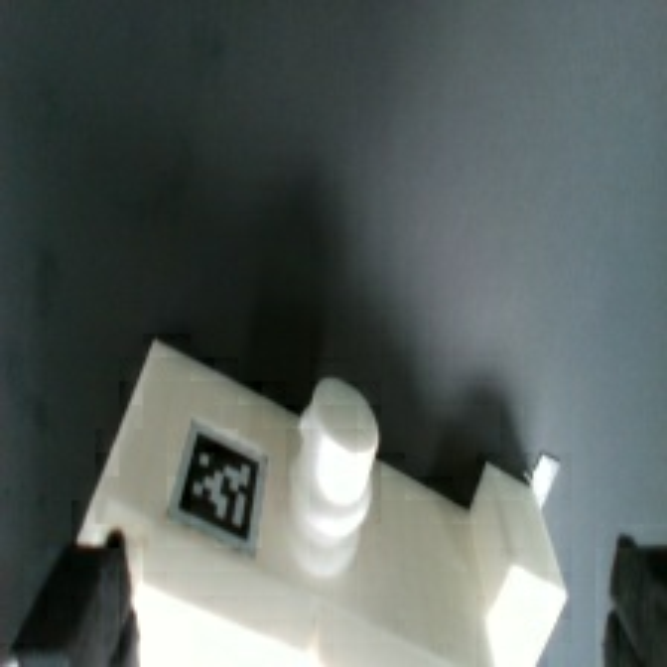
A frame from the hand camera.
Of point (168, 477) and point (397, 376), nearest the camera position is point (168, 477).
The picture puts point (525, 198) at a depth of 148 mm.
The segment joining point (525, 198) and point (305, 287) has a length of 72 mm.
